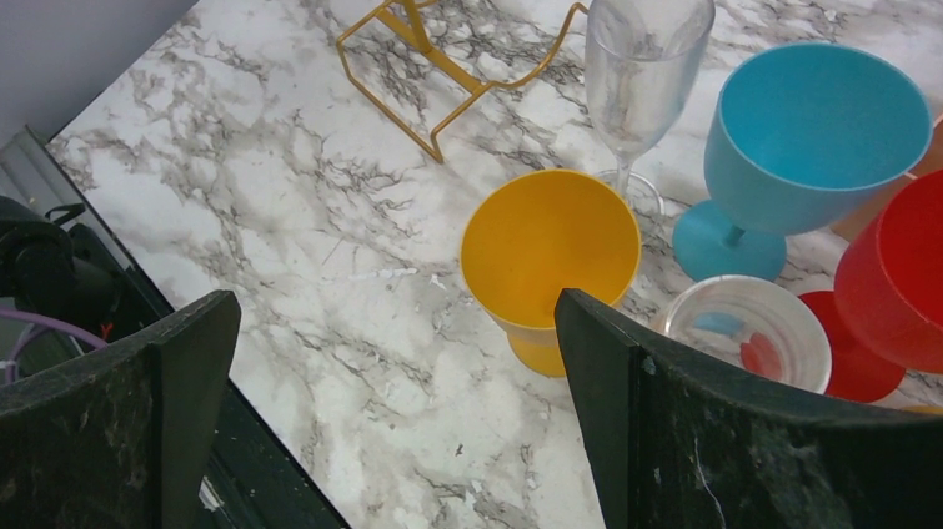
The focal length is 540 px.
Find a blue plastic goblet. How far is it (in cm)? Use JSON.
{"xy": [821, 132], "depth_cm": 29.2}
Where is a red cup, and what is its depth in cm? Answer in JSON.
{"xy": [864, 282], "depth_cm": 23.5}
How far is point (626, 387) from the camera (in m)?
0.100
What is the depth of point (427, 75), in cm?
53.0
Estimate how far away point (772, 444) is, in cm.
5.9
